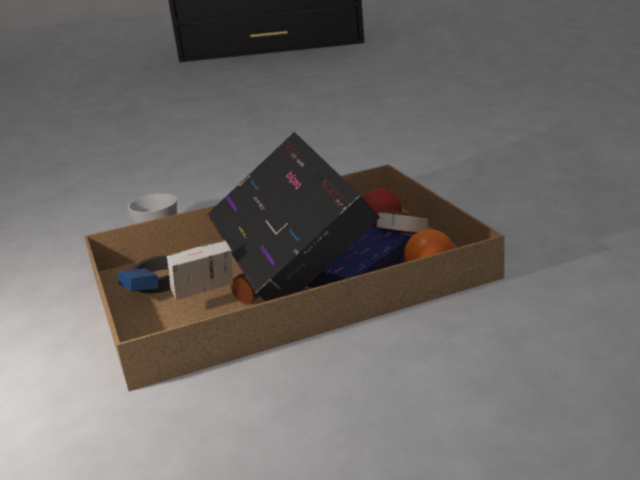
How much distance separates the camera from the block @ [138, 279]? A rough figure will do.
roughly 1.2 meters
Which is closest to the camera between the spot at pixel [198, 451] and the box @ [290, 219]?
the spot at pixel [198, 451]
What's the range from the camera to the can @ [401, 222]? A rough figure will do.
roughly 1.3 meters
